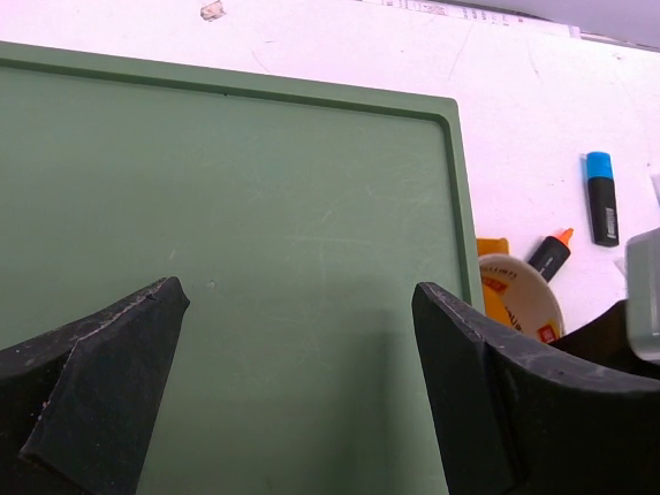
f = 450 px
[INFO] camera range to the surface at [295, 429] (meters): 0.15
[INFO] the surface at [619, 303] camera distance (meters): 0.19
[INFO] estimated 3D distance, the surface at [300, 234] to the surface at [295, 429] (meters): 0.07
